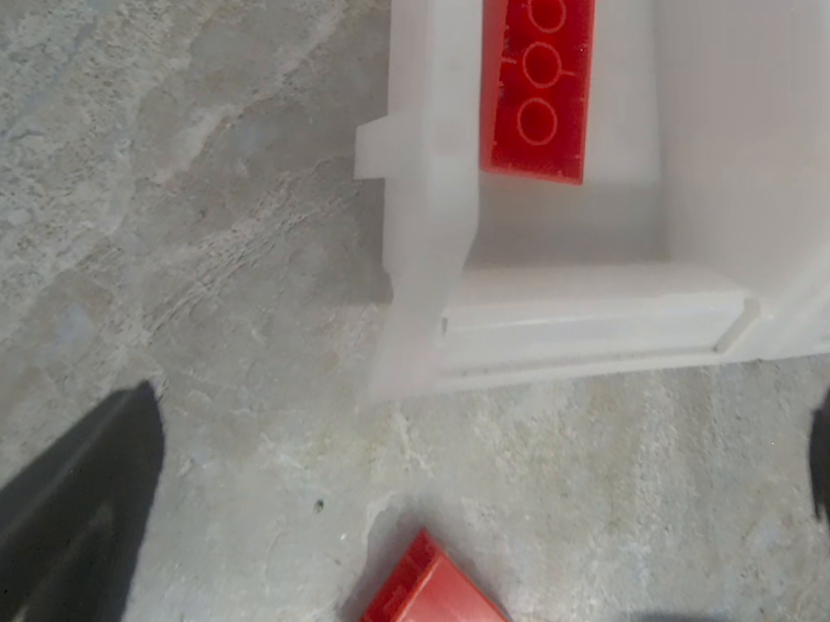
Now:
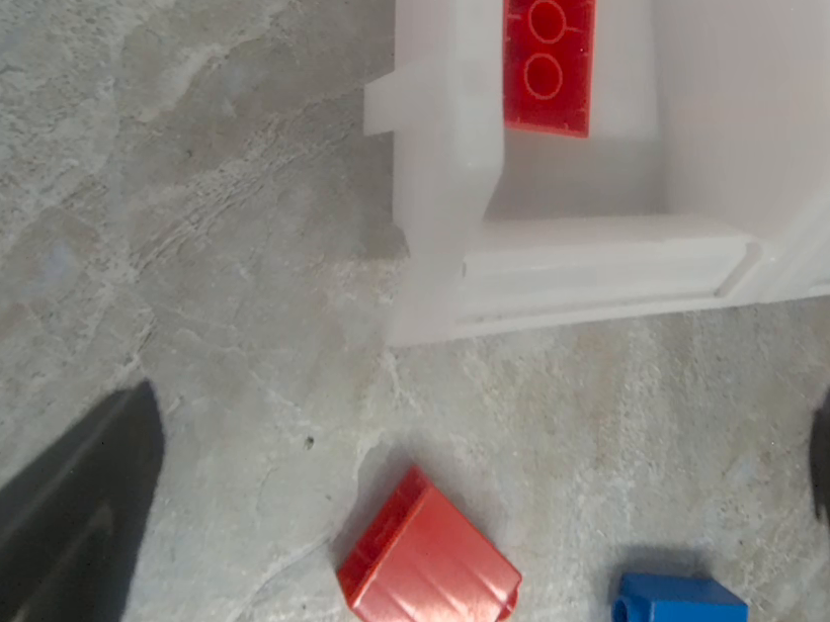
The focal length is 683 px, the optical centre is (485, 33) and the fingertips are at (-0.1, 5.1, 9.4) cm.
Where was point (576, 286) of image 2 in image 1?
[566, 341]
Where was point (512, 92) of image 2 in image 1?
[503, 139]
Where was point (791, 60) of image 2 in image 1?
[791, 112]
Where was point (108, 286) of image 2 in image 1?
[122, 348]
